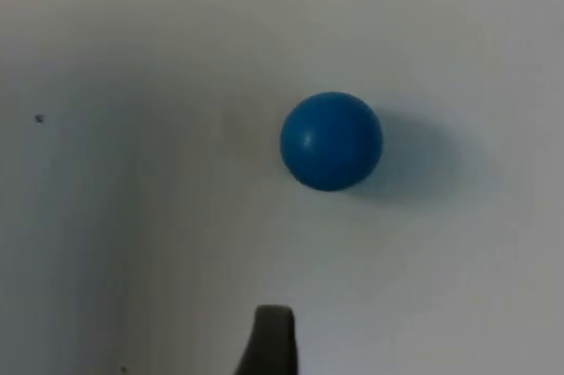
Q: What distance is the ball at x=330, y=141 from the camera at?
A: 10.6 in
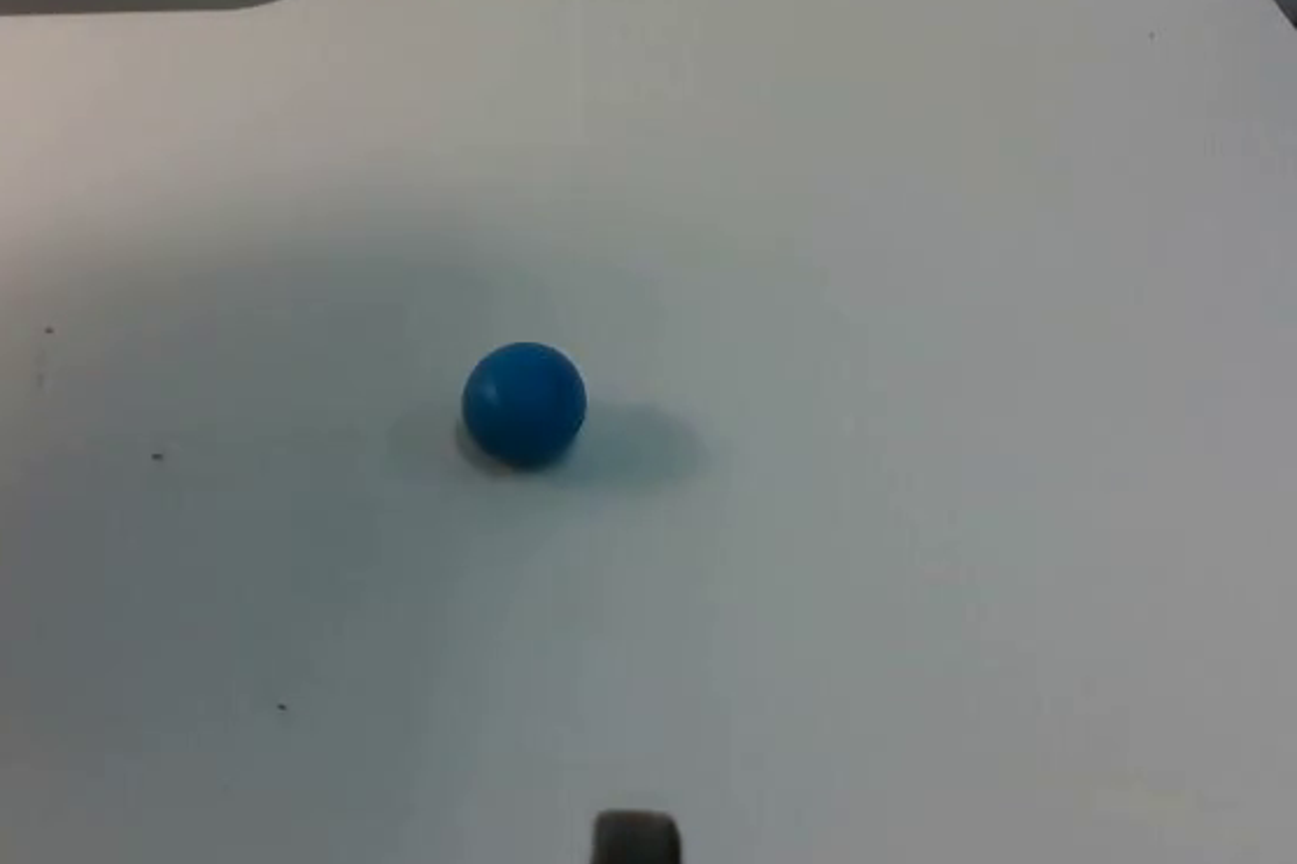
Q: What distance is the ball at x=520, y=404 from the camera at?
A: 19.3 in
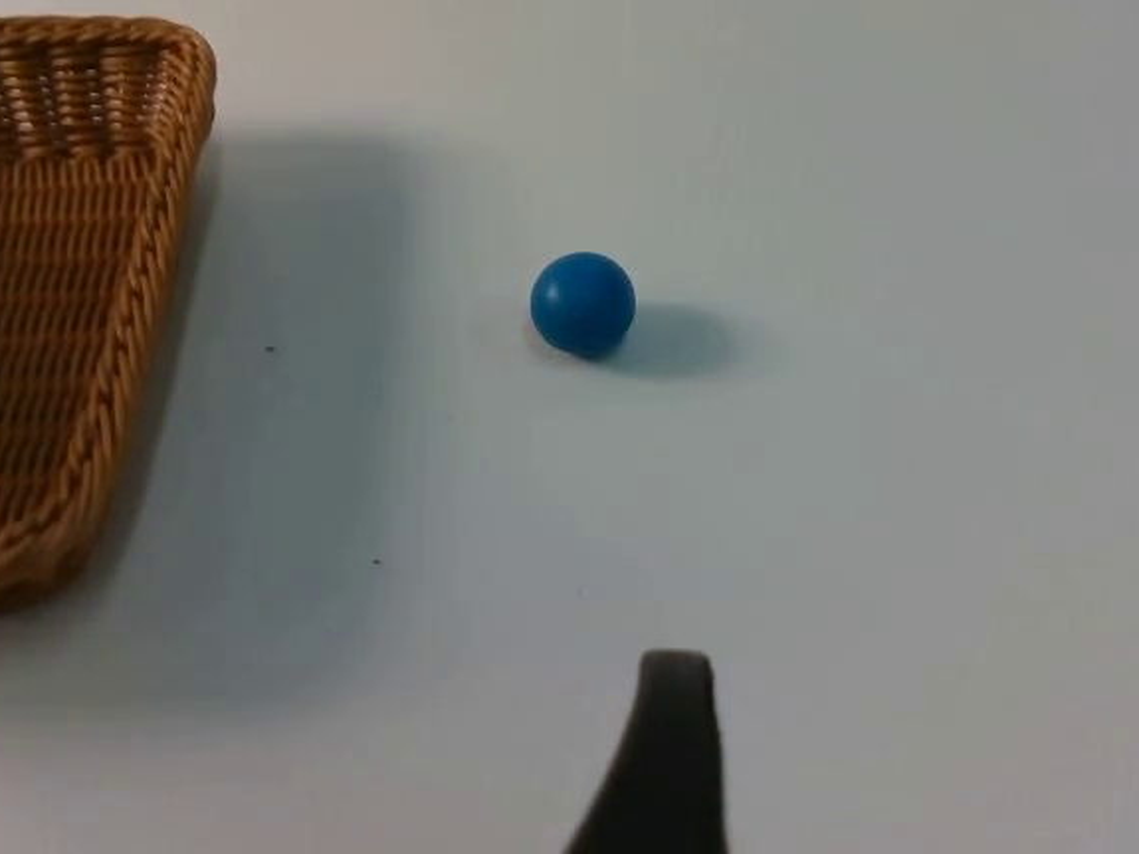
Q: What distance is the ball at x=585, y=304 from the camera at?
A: 19.3 in
